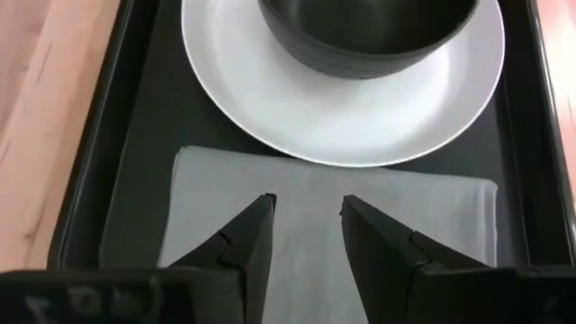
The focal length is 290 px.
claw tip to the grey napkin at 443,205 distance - 16 cm
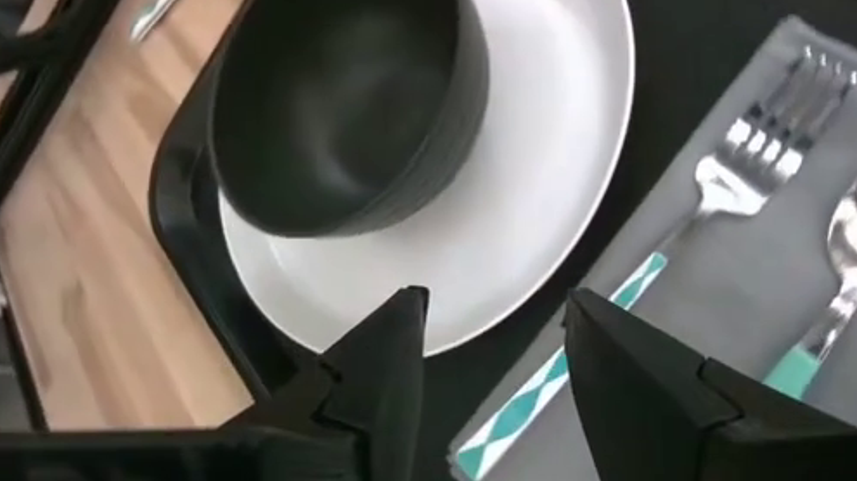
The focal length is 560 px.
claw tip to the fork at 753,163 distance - 16 cm
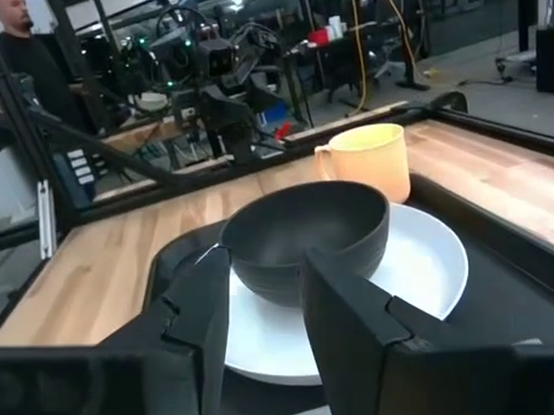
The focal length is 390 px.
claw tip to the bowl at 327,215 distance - 30 cm
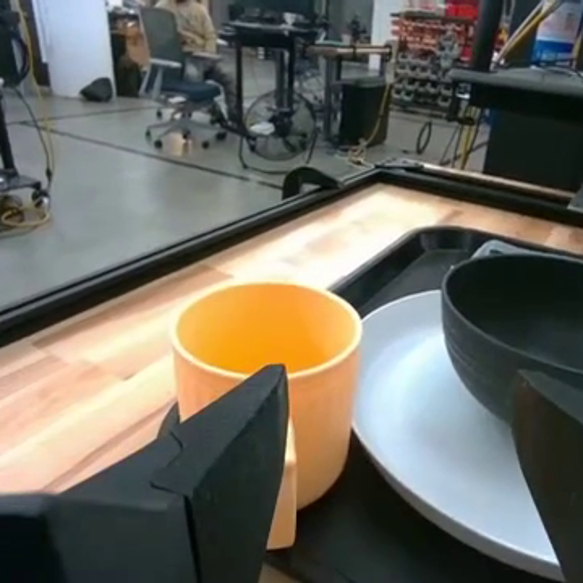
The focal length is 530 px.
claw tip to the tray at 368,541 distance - 16 cm
